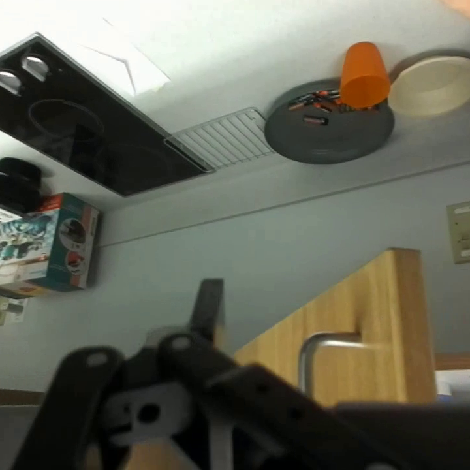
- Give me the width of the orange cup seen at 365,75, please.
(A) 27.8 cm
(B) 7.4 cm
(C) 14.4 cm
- (B) 7.4 cm
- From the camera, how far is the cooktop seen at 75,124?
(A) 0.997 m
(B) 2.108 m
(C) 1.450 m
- (A) 0.997 m
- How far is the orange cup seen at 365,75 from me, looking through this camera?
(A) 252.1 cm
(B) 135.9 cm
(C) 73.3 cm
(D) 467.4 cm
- (C) 73.3 cm
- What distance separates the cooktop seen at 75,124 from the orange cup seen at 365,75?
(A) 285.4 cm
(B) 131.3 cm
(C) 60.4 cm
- (C) 60.4 cm
